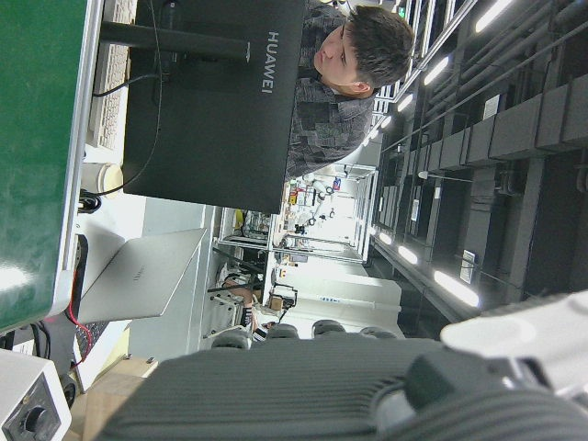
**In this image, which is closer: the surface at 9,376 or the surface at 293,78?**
surface at 9,376

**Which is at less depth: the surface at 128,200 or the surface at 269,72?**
surface at 269,72

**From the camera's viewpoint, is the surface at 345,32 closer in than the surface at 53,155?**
No.

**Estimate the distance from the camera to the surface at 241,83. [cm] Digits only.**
77.3

